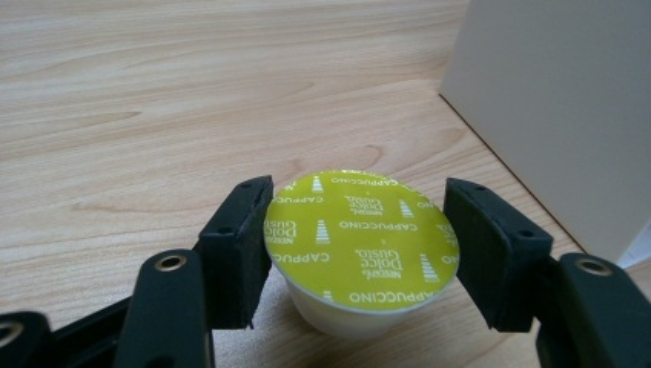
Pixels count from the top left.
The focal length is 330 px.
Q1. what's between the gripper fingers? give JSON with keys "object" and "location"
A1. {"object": "coffee capsule with a green lid", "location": "between the two black gripper fingers"}

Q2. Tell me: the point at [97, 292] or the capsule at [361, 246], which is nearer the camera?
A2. the capsule at [361, 246]

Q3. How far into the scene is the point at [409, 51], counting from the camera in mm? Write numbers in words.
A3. two hundred thirty-four millimetres

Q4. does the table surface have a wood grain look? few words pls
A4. yes, light wood grain

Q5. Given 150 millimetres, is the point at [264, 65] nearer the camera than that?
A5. nope

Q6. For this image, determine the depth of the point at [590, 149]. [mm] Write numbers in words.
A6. one hundred twenty-six millimetres

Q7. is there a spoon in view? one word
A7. No

